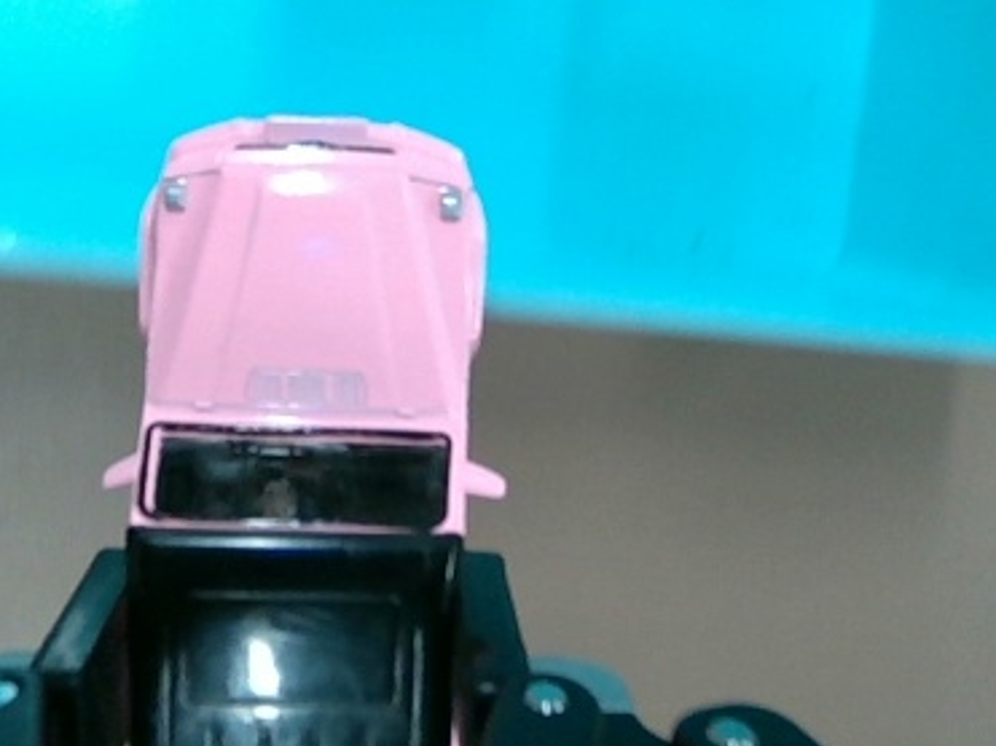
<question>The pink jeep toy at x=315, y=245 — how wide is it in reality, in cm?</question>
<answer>5.1cm</answer>
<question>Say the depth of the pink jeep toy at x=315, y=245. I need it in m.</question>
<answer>0.153m</answer>
